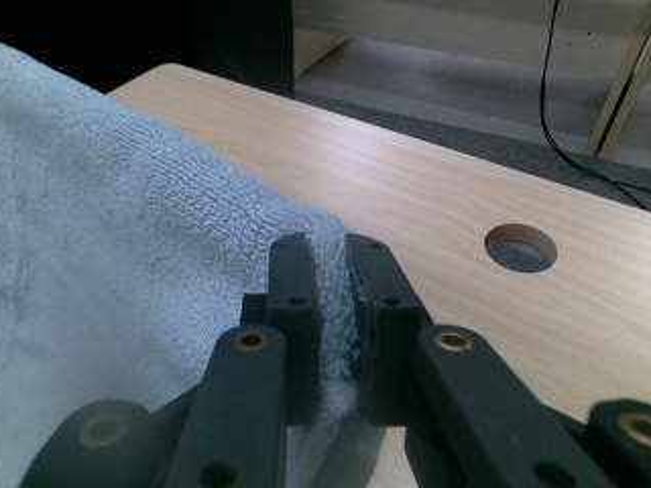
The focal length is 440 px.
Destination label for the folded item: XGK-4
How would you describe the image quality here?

Slightly blurry and grainy

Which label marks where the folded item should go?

The folded item should go to XGK-4.

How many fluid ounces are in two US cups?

16 fluid ounces

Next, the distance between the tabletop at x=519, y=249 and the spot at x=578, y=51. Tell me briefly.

1.189 m or so.

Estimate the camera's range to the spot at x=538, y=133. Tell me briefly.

1.533 m.

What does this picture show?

A dark two-fingered gripper is pinching a light blue-grey towel over a pale wooden tabletop that has a round hole in it.

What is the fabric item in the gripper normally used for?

It is normally used for drying or wiping things.

